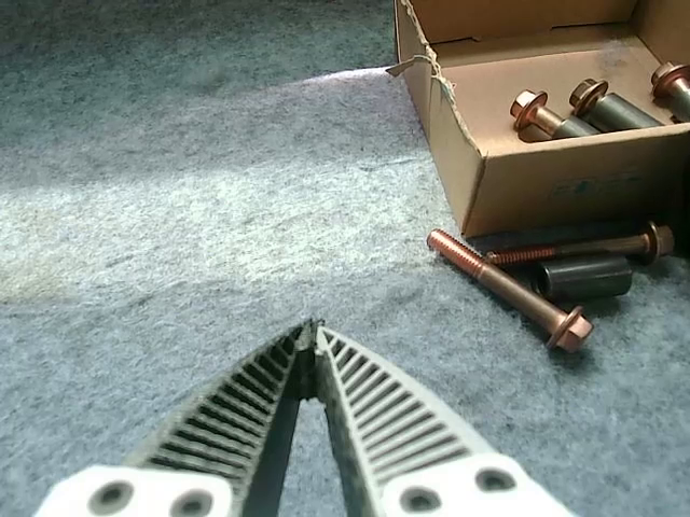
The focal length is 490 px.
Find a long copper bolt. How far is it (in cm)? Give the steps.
Pixel: (507, 289)
Endpoints: (446, 260), (585, 338)
Size in pixels = sqrt((585 - 446)^2 + (338 - 260)^2) = 159 px
True size ≈ 6.3 cm
Distance from the camera = focal length * true size / size in pixels = 490 * 6.3 / 159 = 19.4 cm
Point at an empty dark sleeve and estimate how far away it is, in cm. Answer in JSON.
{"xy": [585, 275], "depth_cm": 19.2}
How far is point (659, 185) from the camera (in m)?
0.207
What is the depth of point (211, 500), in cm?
7.1
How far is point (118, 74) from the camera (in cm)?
30.4
